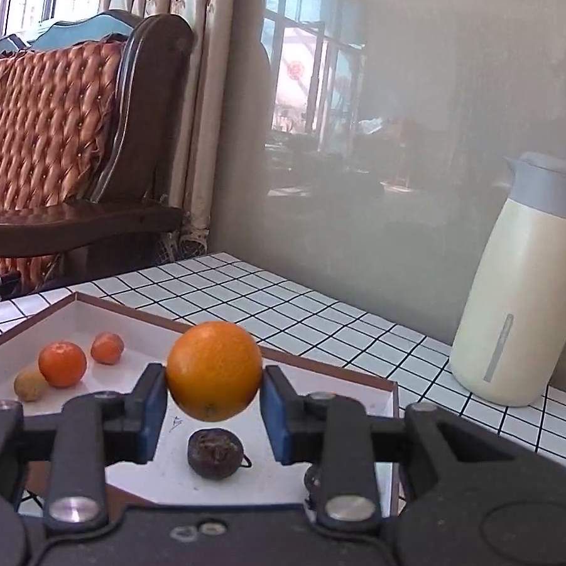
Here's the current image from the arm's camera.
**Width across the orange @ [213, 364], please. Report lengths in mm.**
29 millimetres.

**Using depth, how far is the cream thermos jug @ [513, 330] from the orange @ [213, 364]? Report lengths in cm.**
41.8 centimetres.

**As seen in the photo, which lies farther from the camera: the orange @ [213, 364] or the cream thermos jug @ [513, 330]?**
The cream thermos jug.

